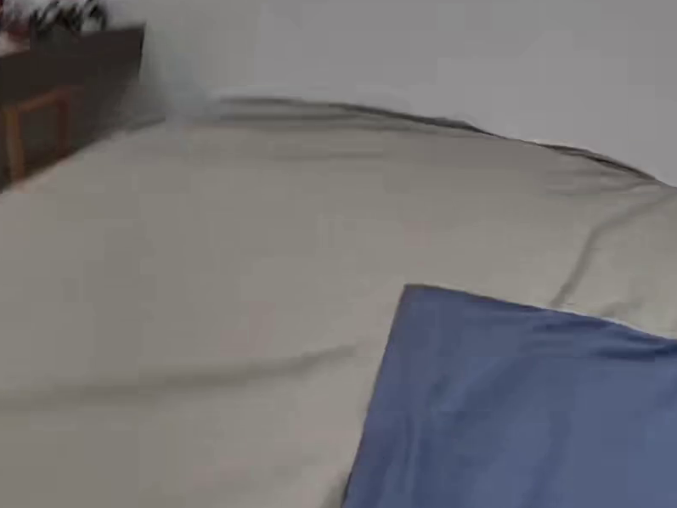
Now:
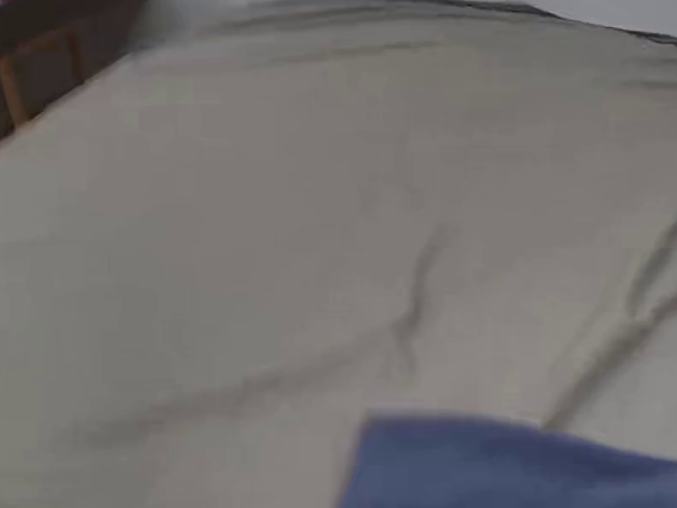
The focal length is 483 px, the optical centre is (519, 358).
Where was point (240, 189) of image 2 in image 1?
[285, 254]
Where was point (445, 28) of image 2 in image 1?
[403, 143]
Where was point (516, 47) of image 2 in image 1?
[458, 162]
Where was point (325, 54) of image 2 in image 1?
[316, 160]
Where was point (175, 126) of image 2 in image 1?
[216, 203]
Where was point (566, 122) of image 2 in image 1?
[496, 223]
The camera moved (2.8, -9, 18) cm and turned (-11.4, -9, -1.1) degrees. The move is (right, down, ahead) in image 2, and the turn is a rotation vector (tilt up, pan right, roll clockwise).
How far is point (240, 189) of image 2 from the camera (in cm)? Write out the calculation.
Match in image 1: (285, 254)
Lens distortion: too large to triangulate
Estimated depth ≈ 30.0 cm
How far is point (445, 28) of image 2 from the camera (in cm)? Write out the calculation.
Match in image 1: (403, 143)
Lens distortion: too large to triangulate
Estimated depth ≈ 65.1 cm
